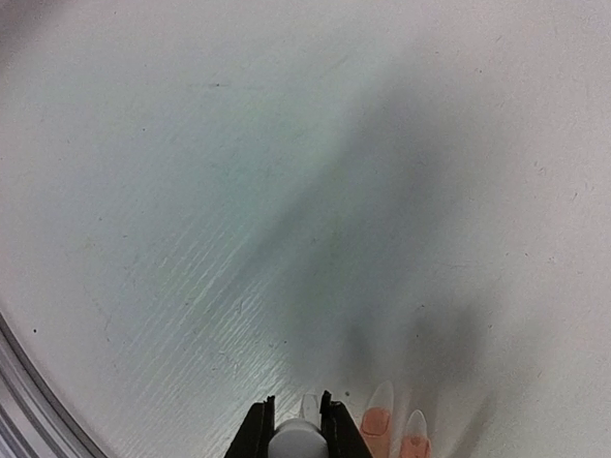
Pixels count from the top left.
Does the white round brush cap at x=295, y=450 lie beyond 10 cm of the camera? True or false?
Answer: false
Could you estimate how far point x=41, y=328 is from the camera in cm? Reply in plain English.
Answer: Approximately 17.4 cm.
Say how far point x=547, y=185 is from the white round brush cap at x=295, y=450. Give it in cm. Reply in plain English.
Answer: Best guess: 16.0 cm.
From this vantage point, how far off is point x=314, y=135 in cm? Reply in plain English.
Answer: That's 16.4 cm.
From where this photo was taken, how far away is point x=547, y=185 in cm? Reply in plain English.
Answer: I'd say 14.7 cm.
